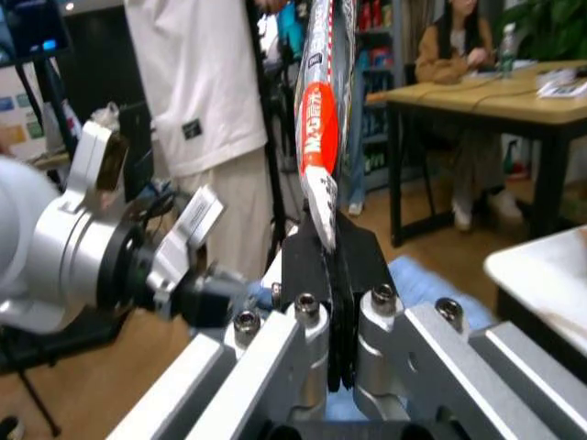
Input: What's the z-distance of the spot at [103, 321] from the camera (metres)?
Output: 1.72 meters
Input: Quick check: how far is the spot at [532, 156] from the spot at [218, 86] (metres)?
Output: 2.66 meters
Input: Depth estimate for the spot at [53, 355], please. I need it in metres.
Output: 1.63 meters
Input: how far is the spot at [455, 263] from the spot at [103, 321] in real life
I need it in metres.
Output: 2.06 meters
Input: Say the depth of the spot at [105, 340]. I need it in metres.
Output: 1.65 meters
